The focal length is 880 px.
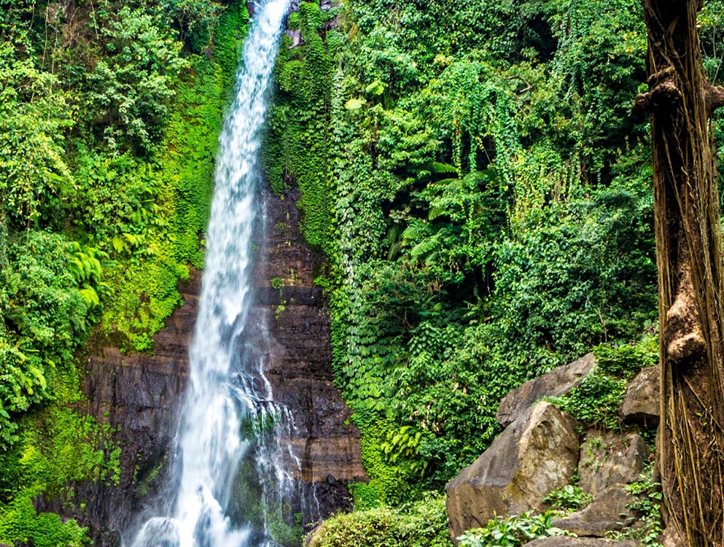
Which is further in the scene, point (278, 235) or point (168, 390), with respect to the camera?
point (278, 235)

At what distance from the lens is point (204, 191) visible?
21550mm

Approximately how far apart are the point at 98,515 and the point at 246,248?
756 centimetres

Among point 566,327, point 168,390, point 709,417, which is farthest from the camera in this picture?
point 168,390

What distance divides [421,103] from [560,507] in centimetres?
1187

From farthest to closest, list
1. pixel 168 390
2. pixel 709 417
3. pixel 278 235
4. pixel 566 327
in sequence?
pixel 278 235 > pixel 168 390 > pixel 566 327 > pixel 709 417

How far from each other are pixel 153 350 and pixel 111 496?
3463mm

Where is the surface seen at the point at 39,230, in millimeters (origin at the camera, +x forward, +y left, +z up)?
(17389, 6530, 892)

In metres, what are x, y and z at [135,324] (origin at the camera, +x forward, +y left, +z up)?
(18.57, 4.87, -1.07)

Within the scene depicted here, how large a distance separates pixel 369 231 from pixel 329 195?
188cm

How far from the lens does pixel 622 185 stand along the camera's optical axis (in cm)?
1533

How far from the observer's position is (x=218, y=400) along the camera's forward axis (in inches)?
718

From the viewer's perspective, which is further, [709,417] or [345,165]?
[345,165]

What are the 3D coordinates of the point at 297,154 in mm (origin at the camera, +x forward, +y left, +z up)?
(22953, 1677, 3021)

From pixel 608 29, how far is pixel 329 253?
771 cm

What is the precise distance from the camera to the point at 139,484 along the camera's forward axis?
16647mm

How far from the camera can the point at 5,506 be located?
49.4 feet

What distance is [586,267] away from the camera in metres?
15.2

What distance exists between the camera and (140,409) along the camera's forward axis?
57.3 ft

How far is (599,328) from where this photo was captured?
1476 centimetres

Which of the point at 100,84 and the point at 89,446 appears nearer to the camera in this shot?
the point at 89,446

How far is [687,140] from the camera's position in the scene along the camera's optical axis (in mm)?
8405

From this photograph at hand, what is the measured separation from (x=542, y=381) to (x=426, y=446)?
3215mm
